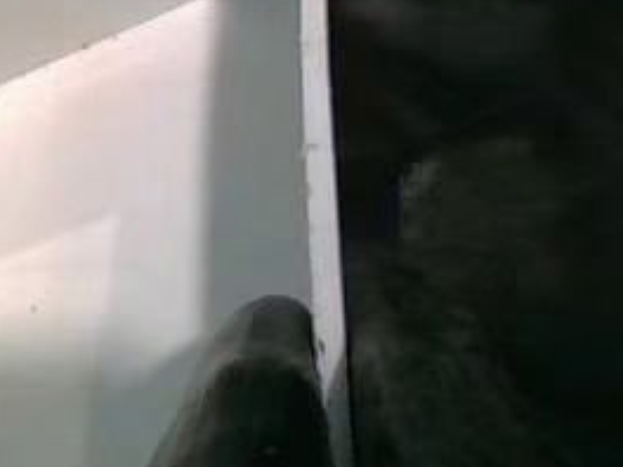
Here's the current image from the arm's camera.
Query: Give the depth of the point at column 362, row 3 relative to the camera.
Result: 6.6 in
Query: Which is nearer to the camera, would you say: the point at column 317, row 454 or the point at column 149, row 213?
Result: the point at column 317, row 454
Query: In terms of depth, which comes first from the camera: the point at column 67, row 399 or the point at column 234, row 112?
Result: the point at column 67, row 399
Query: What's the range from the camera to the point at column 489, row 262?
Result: 5.5 in
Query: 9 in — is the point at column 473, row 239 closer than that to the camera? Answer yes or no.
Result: yes
